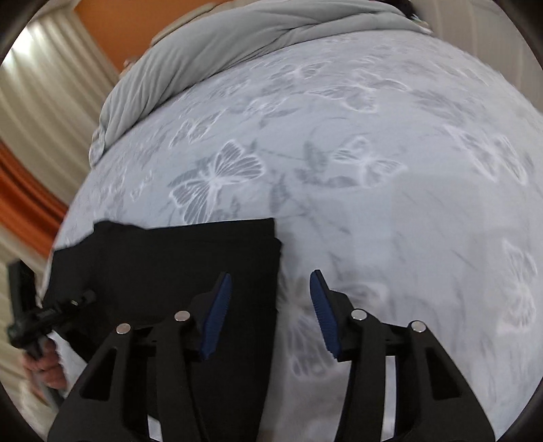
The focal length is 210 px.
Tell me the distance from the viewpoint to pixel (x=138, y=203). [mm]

Estimated at 286 mm.

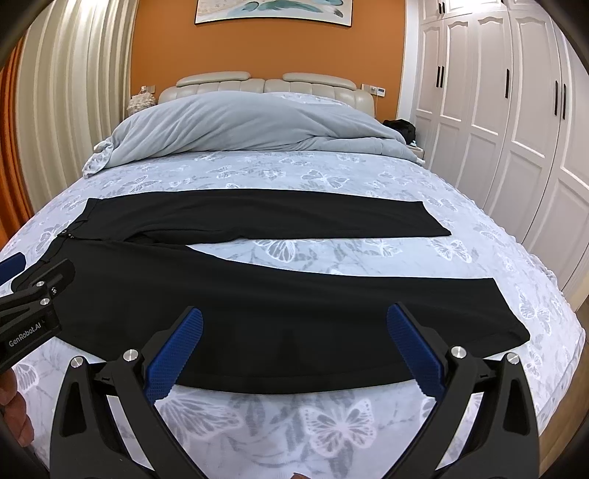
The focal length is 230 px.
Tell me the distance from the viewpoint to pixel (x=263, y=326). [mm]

Estimated at 245 mm.

